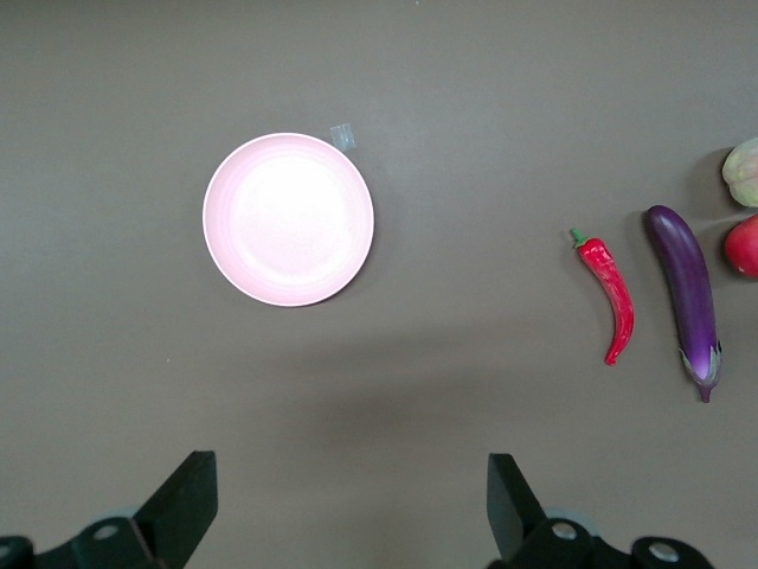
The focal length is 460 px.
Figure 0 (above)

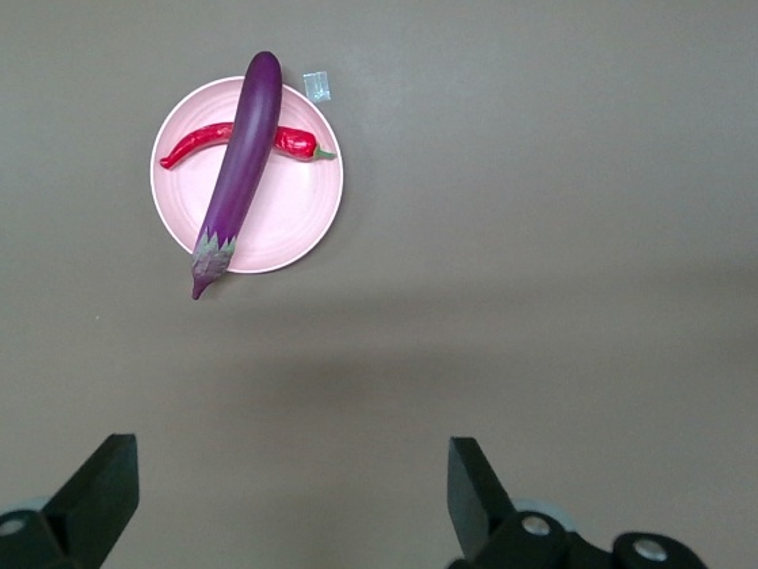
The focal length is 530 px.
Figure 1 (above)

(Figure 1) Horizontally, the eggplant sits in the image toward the left.
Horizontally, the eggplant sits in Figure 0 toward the right.
